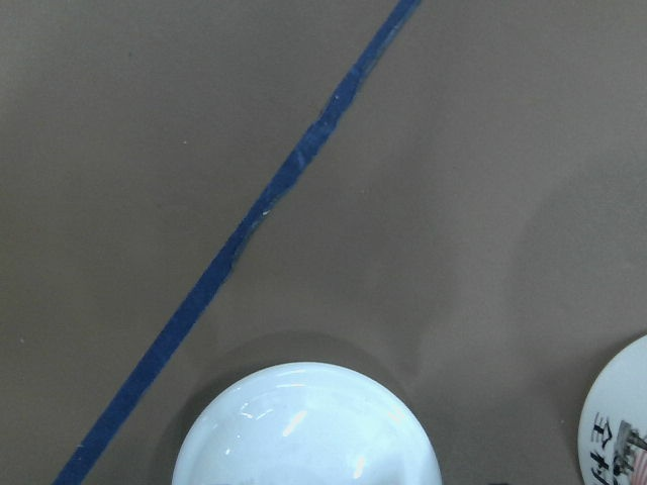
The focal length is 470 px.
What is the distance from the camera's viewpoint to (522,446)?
0.196m

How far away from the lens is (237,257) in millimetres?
198

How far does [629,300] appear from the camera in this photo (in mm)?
196

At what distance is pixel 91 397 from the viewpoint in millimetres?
198

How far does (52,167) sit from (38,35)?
0.189 ft

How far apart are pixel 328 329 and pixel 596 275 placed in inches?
4.53

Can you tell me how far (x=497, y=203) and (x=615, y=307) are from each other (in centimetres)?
6.5

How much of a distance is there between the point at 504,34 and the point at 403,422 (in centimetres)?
16.7

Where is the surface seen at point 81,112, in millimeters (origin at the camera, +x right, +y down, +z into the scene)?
(-104, -57, 201)

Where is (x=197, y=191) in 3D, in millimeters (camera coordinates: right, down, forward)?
(-54, -23, 199)

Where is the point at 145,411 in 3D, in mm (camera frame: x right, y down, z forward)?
(-75, 70, 198)

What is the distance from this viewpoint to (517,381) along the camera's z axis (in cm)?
19.6

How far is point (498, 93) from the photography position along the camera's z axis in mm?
198

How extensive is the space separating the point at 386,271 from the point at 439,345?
0.124 ft

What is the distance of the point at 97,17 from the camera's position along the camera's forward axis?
20.1cm

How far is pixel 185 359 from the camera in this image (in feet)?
0.649

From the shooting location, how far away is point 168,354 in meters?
0.198

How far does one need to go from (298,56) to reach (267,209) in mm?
67
